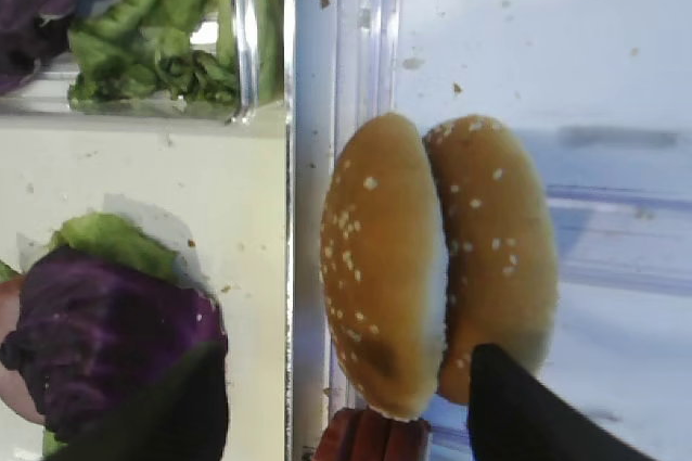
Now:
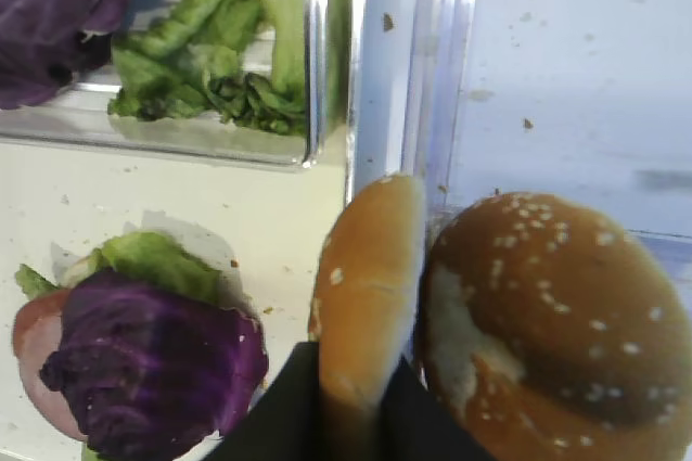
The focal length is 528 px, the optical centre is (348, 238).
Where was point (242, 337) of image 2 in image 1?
[200, 317]
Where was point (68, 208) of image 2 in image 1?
[33, 198]
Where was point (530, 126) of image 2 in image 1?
[460, 90]
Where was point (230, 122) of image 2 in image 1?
[180, 98]
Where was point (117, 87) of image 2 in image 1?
[76, 73]
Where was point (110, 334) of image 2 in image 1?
[65, 310]
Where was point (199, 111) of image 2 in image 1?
[151, 89]
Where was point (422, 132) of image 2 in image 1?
[362, 102]
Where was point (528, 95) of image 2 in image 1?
[457, 61]
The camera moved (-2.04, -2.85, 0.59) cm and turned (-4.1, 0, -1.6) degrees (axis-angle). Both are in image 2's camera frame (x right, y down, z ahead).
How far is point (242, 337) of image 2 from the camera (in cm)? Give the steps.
Same point in image 1: (200, 317)
Lens distortion: small
Corrected for the turn = (200, 317) rotated by (4.1, 0, 1.6) degrees = (200, 275)
Shift in y = 275 − 337 = -62 px
Pixels from centre = 275 − 238 = 37 px
Depth = (focal length × move down − pixels from centre × move ahead) / shift = (528 × (-2.85) − 37 × 0.59) / (-62) = (-1504.8 − 21.83) / (-62) = -1526.63 / (-62) = 24.6 cm
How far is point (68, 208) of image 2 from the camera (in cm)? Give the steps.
Same point in image 1: (33, 198)
Lens distortion: small
Corrected for the turn = (33, 198) rotated by (4.1, 0, 1.6) degrees = (32, 151)
Shift in y = 151 − 208 = -57 px
Pixels from centre = 151 − 238 = -87 px
Depth = (focal length × move down − pixels from centre × move ahead) / shift = (528 × (-2.85) − (-87) × 0.59) / (-57) = (-1504.8 − (-51.33)) / (-57) = -1453.47 / (-57) = 25.5 cm
